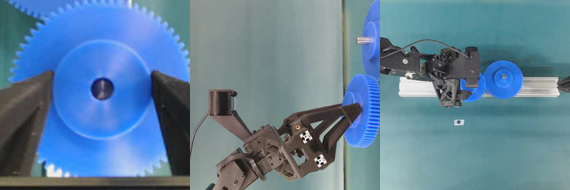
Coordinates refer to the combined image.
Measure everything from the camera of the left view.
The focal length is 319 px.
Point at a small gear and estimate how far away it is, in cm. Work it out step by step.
Position in the image: (102, 115)
Edge pixels: (78, 2), (137, 173)
Apparent size = √((137 − 78)² + (173 − 2)²) = 181 px
True size ≈ 9.4 cm
Depth = focal length × true size ÷ apparent size = 319 × 9.4 ÷ 181 = 16.6 cm
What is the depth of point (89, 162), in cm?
16.6
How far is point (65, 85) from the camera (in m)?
0.159
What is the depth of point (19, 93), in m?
0.116
